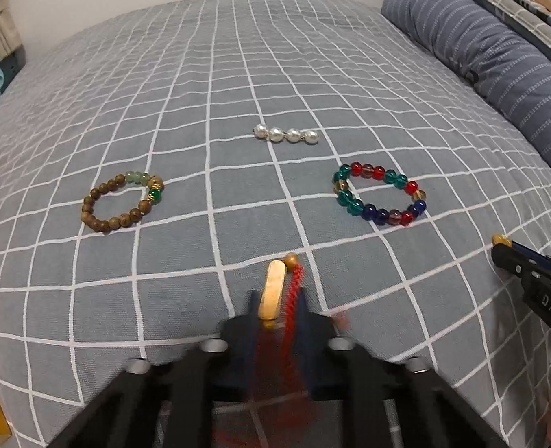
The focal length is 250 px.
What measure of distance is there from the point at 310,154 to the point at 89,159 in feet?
0.657

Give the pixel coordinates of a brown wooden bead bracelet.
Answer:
[122,202]

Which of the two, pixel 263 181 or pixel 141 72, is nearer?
pixel 263 181

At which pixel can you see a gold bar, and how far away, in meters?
(274, 292), 0.115 meters

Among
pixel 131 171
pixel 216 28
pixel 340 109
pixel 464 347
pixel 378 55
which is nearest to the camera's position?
pixel 464 347

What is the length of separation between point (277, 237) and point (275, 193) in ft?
0.112

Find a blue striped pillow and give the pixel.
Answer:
(502, 74)

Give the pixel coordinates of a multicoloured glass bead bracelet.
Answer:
(380, 194)

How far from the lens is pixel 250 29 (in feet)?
1.475

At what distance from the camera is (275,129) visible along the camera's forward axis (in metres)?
0.195

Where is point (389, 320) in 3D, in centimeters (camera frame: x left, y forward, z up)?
(-6.1, 11.6, -5.0)

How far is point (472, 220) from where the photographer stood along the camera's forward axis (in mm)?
161

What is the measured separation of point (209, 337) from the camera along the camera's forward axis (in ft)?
0.353

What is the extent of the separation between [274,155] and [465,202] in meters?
0.169

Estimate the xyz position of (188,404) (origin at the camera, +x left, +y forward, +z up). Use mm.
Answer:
(22, 48, -45)

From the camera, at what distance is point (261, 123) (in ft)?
0.694

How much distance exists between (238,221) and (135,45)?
61.3cm

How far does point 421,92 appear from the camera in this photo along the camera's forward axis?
0.318m

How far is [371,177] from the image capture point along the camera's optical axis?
0.582ft

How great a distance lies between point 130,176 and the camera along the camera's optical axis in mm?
163

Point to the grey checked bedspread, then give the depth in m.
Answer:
[238,74], 0.289 m
